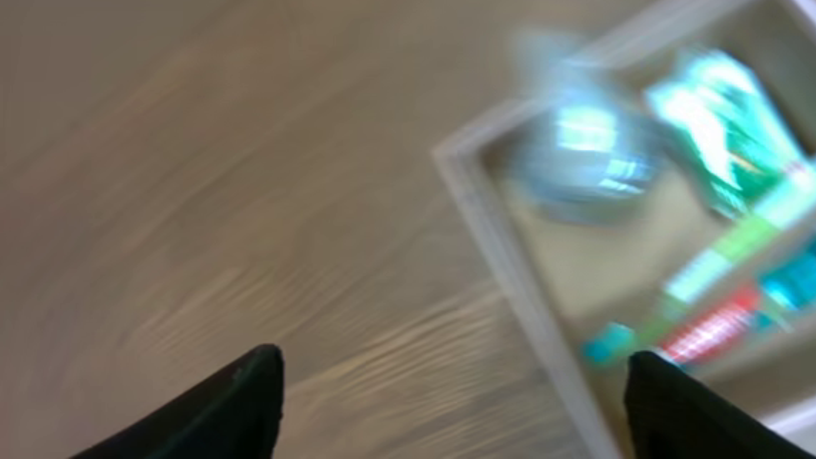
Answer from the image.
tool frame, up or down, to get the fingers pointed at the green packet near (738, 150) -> Down
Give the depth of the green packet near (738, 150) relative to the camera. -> Approximately 11 in
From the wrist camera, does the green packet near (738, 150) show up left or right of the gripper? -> Right
